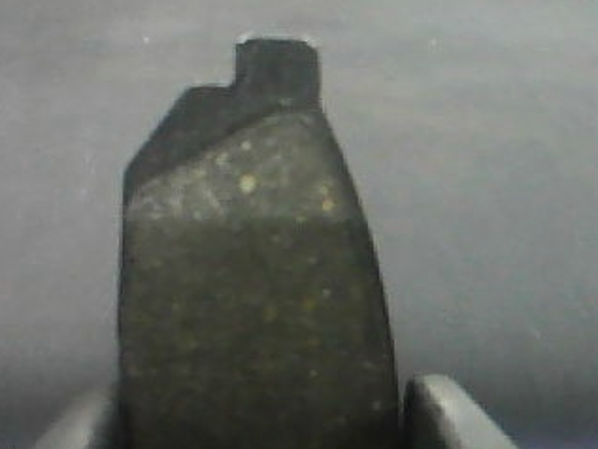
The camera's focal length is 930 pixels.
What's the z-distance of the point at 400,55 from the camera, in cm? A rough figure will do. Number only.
86
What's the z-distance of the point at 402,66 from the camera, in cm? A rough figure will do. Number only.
84
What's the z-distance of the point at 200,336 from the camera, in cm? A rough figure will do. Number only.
12
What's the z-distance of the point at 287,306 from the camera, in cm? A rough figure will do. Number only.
12
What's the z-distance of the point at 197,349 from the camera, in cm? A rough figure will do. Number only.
12
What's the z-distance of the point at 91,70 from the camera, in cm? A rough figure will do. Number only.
80
